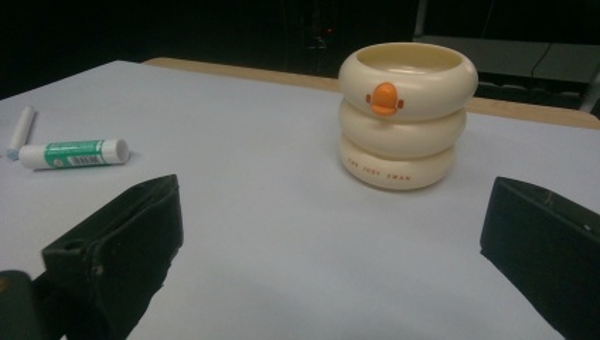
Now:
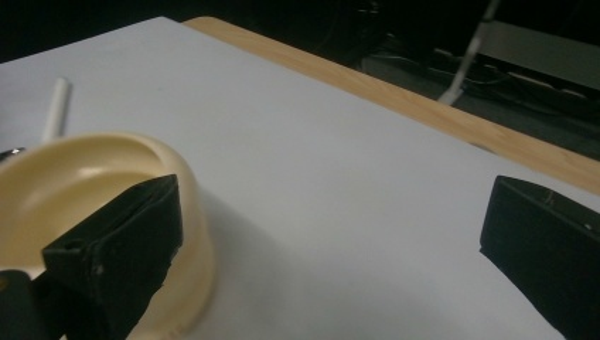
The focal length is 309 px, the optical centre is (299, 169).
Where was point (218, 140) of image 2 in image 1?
[161, 127]
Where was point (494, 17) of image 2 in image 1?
[424, 32]
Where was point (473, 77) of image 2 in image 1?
hidden
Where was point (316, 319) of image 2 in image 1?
[232, 214]
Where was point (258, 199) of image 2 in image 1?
[191, 155]
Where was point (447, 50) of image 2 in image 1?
hidden
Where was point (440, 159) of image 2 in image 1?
hidden
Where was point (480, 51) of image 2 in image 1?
hidden
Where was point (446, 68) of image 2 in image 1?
hidden
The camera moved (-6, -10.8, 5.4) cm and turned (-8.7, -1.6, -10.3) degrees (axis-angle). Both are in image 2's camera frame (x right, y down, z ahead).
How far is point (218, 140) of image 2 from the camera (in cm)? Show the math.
Same point in image 1: (161, 127)
Lens distortion: small
Corrected for the turn = (161, 127) rotated by (8.7, 1.6, 10.3) degrees = (180, 55)
Disparity in y = 55 - 140 = -85 px
Pixels from centre = 55 - 169 = -114 px
Depth = (focal length * move down - pixels from centre * move ahead) / disparity = (309 * (-10.8) - (-114) * 5.4) / (-85) = (-3337.2 - (-615.6)) / (-85) = -2721.6 / (-85) = 32.0 cm
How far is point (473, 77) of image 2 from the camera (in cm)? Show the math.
Same point in image 1: hidden, so can't triangulate
Depth by eye ~ 171.2 cm
